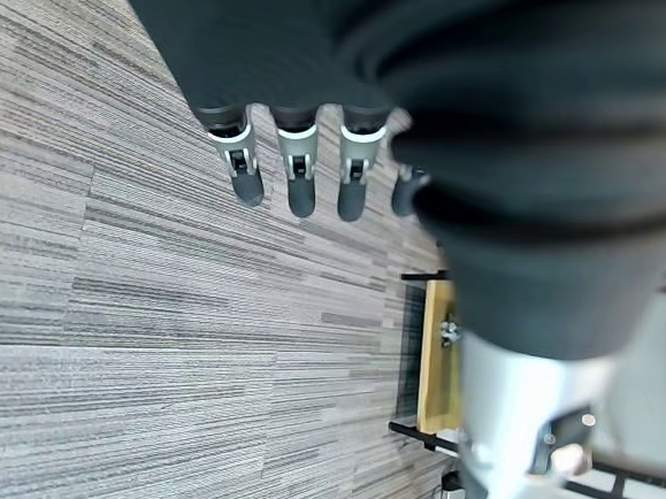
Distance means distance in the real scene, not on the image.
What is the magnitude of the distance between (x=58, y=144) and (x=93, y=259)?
0.17 meters

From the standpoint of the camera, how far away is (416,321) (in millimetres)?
1350

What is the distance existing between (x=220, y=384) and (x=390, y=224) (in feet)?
2.46

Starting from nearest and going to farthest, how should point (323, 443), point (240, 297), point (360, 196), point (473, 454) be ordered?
1. point (473, 454)
2. point (360, 196)
3. point (240, 297)
4. point (323, 443)

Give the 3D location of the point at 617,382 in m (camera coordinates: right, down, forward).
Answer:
(0.844, 0.395, 1.003)

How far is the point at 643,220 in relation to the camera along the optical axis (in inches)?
2.34

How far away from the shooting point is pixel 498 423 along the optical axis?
0.11m

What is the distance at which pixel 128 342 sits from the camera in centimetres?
62.1

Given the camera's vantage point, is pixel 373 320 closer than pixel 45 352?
No

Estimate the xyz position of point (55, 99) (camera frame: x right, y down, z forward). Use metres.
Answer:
(-0.407, -0.220, 0.564)

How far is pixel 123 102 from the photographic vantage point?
0.63m

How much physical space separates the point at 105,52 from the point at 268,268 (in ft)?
1.57

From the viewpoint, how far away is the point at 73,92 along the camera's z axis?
1.904 ft

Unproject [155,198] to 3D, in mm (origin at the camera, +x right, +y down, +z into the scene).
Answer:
(-313, -89, 664)

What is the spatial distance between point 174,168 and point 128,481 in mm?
550

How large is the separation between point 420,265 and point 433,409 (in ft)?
1.73

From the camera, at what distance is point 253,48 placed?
0.07 meters

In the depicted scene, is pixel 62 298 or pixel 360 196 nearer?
pixel 360 196

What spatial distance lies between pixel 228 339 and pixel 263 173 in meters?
0.38

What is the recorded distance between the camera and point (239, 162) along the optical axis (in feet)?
0.47

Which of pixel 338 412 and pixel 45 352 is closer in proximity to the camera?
pixel 45 352

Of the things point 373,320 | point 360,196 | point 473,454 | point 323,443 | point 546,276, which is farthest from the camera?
point 373,320

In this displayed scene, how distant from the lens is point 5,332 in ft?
1.66
